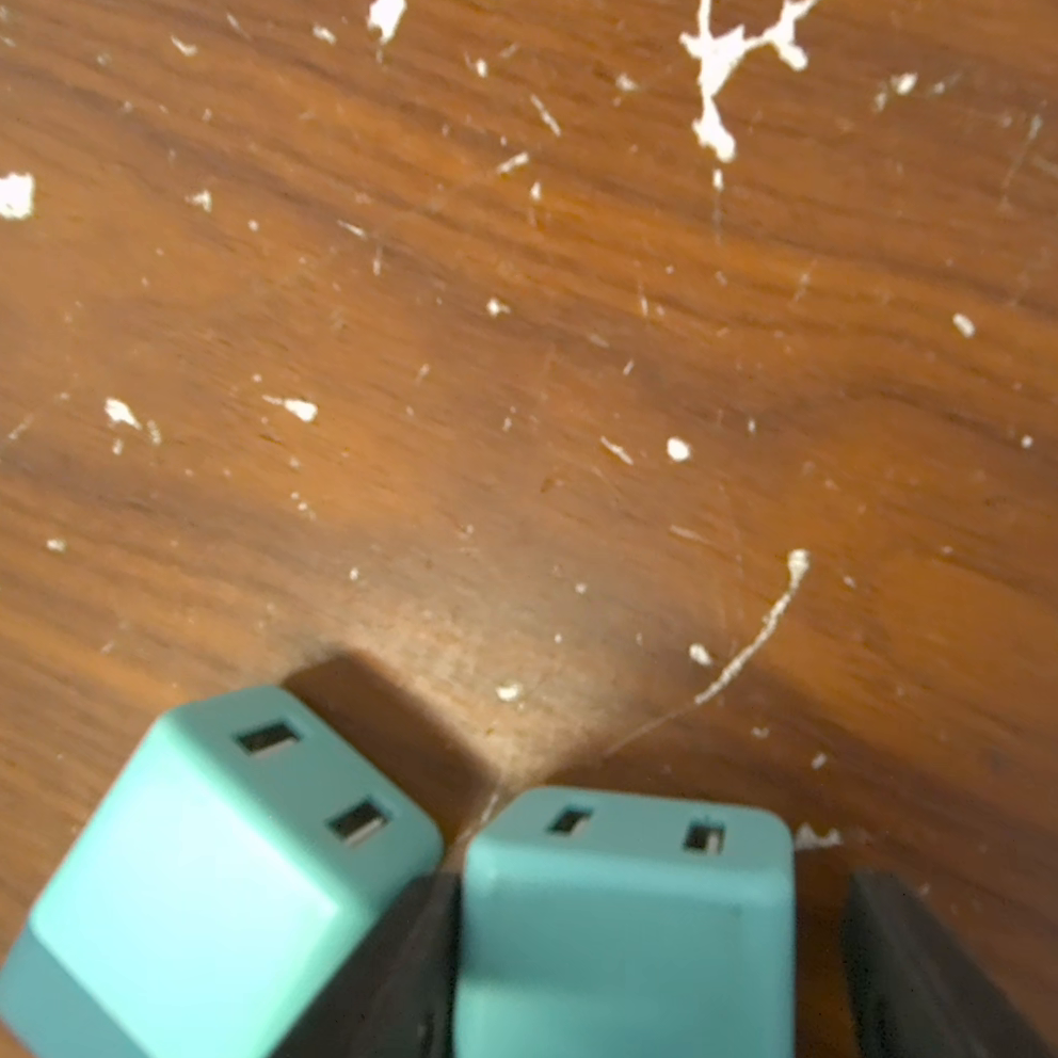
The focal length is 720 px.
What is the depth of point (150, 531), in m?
0.128
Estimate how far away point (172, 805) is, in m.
0.093
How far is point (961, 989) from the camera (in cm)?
7.1
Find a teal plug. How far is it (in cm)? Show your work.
Pixel: (608, 855)
Edge pixels: (461, 966), (794, 966)
Size in the image = 794 - 461 = 333 px
Actual size ~ 3.8 cm
Depth = focal length * actual size / size in the image = 720 * 3.8 / 333 = 8.2 cm
